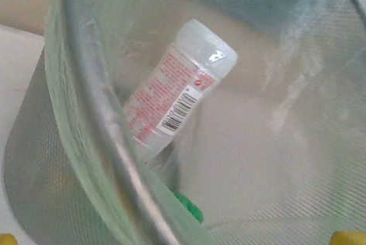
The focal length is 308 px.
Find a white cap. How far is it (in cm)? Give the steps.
Location: (206, 47)
Edges: (180, 29), (231, 68)
Span in pixels = sqrt((231 - 180)^2 + (68 - 29)^2) = 64 px
Actual span ≈ 5.4 cm
Depth = focal length * actual span / span in pixels = 308 * 5.4 / 64 = 26.0 cm
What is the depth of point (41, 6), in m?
0.347
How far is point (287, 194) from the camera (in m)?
0.260
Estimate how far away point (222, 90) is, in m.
0.296
